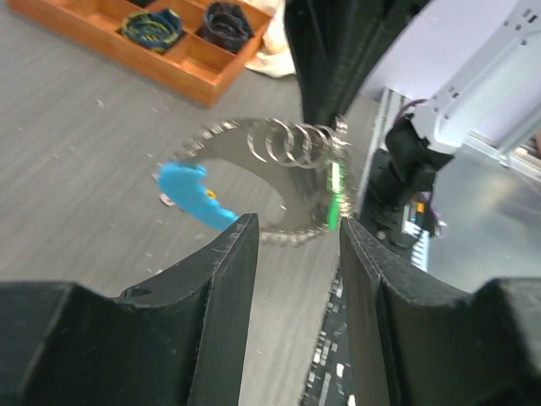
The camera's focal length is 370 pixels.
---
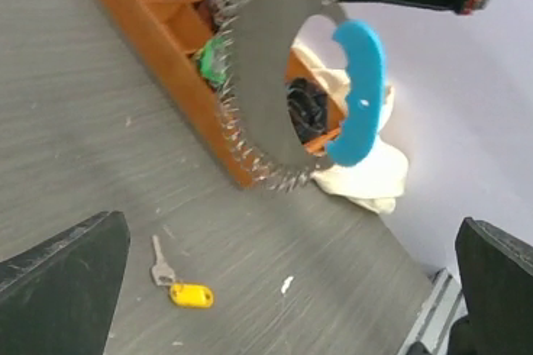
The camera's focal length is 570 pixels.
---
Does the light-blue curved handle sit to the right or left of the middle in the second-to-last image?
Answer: left
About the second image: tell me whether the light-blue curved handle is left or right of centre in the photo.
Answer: right
